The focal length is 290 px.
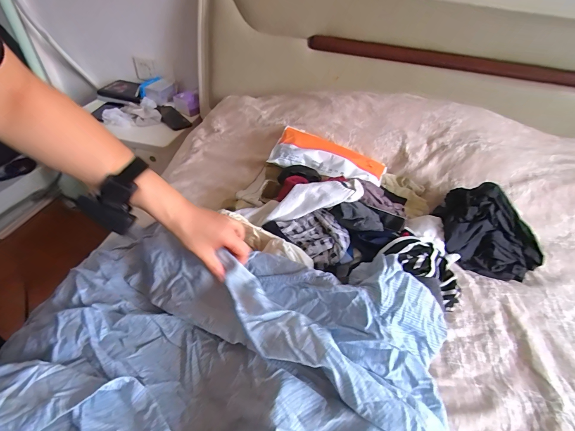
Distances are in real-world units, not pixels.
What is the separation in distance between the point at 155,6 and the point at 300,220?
1.111 meters

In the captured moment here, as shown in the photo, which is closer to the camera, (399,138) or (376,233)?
(376,233)

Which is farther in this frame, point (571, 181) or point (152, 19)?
point (152, 19)

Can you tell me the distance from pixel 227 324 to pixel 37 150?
305mm

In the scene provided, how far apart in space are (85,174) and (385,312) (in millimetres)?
411

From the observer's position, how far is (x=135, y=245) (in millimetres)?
525

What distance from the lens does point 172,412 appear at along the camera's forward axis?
1.117ft

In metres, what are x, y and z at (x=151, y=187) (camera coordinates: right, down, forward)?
(-0.176, -0.037, 0.369)

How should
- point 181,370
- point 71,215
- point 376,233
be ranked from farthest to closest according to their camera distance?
point 71,215 > point 376,233 > point 181,370

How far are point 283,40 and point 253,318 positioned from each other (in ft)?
3.032

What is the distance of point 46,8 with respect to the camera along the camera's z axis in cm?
111.5

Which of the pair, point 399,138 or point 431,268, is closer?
point 431,268

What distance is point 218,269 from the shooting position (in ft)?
1.333

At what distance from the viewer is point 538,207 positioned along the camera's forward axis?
0.641 m

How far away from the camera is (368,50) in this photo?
0.897 m

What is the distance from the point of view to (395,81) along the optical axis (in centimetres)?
96.4

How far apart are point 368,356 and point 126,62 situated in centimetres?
140.9

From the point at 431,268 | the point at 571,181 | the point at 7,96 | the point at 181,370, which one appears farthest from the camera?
the point at 571,181

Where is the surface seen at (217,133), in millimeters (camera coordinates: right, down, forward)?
(-203, -236, 824)

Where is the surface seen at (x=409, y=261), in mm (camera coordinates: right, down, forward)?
(195, 73, 458)

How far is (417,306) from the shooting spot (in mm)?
374

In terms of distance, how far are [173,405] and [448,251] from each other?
51.3cm

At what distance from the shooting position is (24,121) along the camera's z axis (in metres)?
0.314
